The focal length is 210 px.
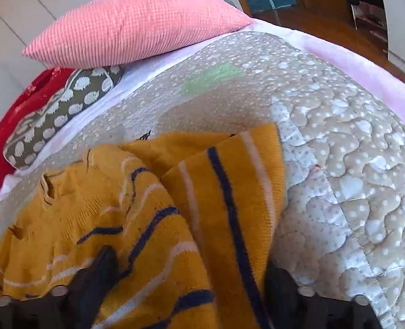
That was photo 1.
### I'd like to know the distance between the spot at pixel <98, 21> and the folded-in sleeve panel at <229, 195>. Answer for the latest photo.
34.0 centimeters

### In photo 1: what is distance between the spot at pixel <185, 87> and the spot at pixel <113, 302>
24.2 centimeters

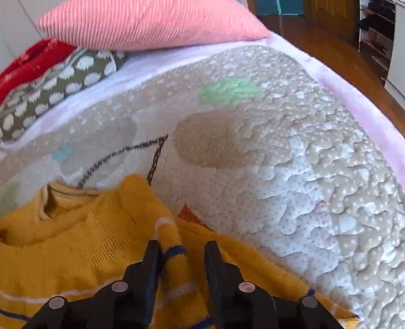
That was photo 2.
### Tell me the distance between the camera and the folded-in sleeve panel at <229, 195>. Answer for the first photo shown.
10.4 centimeters

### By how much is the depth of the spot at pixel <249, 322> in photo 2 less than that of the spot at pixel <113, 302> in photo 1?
3.1 centimeters

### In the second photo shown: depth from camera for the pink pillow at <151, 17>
27.5 centimeters

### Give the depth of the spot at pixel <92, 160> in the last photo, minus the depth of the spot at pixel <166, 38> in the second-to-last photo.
-10.5 centimeters

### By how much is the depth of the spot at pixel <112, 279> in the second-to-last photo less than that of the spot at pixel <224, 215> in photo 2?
6.3 centimeters

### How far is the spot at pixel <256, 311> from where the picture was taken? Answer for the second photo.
5.8 centimeters

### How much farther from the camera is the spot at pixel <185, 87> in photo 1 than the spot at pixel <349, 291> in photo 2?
15.9 centimeters

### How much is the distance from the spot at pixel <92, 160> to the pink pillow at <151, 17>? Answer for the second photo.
24.5 centimeters

